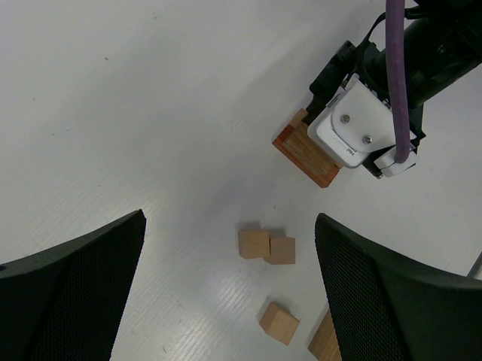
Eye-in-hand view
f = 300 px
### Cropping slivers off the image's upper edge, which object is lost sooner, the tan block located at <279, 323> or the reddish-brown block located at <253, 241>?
the reddish-brown block

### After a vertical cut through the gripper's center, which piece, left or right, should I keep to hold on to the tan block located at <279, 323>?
right

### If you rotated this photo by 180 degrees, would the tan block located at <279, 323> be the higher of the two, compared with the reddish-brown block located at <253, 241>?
yes

